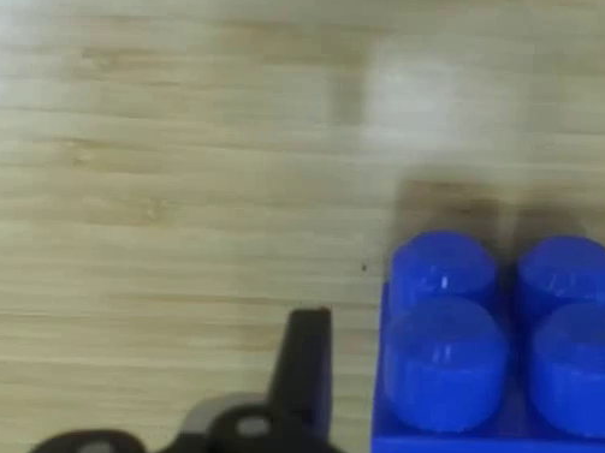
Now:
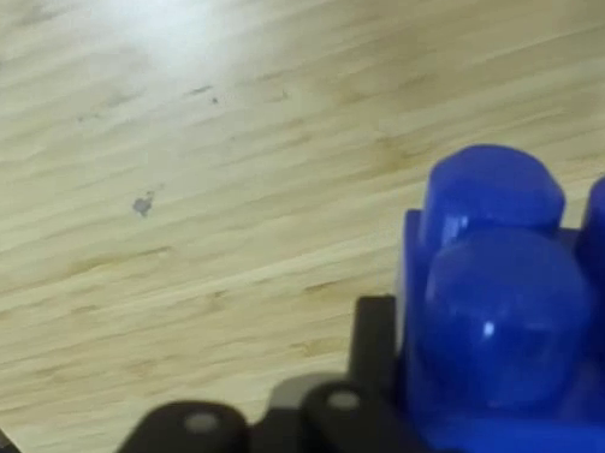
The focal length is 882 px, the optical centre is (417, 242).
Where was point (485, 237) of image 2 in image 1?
moved
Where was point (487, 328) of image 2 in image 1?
moved
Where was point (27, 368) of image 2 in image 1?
out of view
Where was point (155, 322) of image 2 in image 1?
out of view
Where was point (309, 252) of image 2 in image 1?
out of view
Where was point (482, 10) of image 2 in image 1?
[26, 403]
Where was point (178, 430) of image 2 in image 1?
on the gripper
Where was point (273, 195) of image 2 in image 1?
out of view
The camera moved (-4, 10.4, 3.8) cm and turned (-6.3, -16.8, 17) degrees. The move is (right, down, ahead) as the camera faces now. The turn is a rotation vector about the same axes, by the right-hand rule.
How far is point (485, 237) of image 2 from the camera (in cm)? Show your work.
Match in image 1: it moved, so can't triangulate
Depth ≈ 14.6 cm
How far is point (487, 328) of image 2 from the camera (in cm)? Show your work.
Match in image 1: it moved, so can't triangulate
Depth ≈ 13.0 cm
